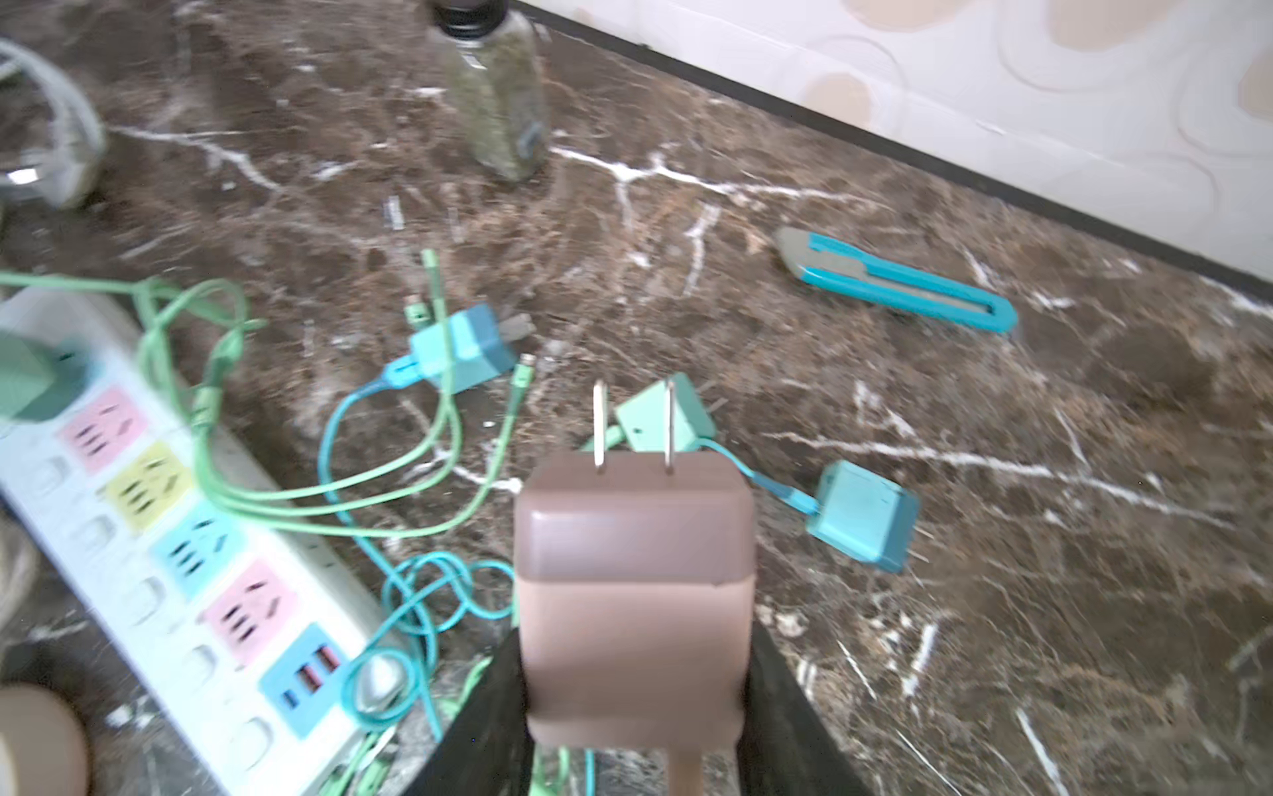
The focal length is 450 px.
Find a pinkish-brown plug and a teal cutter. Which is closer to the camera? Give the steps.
Pinkish-brown plug: at (634, 586), depth ≈ 7.3 cm
Teal cutter: at (896, 282), depth ≈ 28.9 cm
Compare the depths: 7.3 < 28.9
Closer: pinkish-brown plug
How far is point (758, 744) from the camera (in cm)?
7.5
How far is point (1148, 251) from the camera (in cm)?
31.8
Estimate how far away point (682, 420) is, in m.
0.24
